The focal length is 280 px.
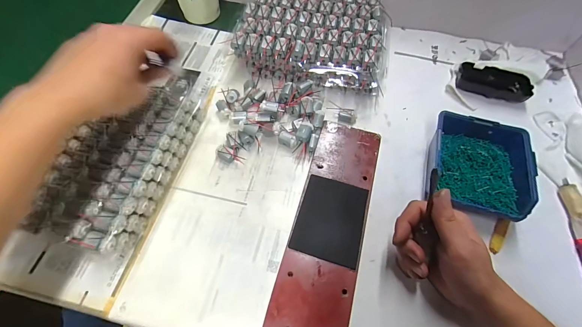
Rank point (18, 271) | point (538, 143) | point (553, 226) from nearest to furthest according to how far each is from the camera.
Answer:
point (18, 271) → point (553, 226) → point (538, 143)

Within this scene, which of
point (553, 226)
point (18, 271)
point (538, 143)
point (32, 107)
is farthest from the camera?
point (538, 143)

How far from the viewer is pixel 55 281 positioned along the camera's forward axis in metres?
0.33

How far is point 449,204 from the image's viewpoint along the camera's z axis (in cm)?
26.7

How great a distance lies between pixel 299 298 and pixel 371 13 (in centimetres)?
44.1

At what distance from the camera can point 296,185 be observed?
15.40 inches

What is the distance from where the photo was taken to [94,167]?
0.33m

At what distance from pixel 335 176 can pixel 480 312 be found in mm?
203

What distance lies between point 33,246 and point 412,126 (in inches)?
20.86

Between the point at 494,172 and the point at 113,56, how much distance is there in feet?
1.49

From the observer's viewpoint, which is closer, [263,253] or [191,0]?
[263,253]

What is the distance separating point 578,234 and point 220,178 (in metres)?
0.47

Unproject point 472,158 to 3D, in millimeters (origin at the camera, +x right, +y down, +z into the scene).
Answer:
(242, -6, 379)

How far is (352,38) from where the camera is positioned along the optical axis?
1.437 ft

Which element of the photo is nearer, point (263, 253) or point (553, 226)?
point (263, 253)

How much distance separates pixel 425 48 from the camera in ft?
1.74

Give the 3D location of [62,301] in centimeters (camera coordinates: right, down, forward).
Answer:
(-25.7, 15.5, 31.9)

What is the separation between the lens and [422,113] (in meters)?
0.45

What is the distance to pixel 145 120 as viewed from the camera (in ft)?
1.21

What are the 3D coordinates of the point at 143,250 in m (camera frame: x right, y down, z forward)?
(-0.180, 0.106, 0.345)

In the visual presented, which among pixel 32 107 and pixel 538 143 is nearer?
pixel 32 107

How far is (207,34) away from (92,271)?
16.91 inches

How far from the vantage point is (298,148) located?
1.357ft
